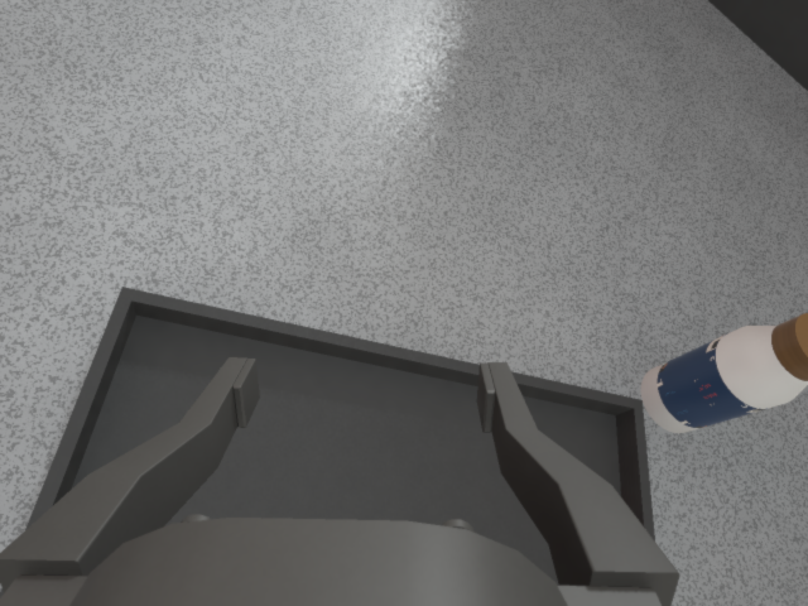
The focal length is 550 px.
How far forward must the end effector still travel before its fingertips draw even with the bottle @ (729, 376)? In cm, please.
11.6 cm.
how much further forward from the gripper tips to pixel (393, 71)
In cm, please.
30.1 cm.
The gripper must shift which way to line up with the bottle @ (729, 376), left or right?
Right.
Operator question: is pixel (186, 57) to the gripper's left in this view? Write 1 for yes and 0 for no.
1
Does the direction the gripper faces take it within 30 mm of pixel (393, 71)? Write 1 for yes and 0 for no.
0
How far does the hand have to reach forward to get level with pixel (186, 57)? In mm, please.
251 mm.
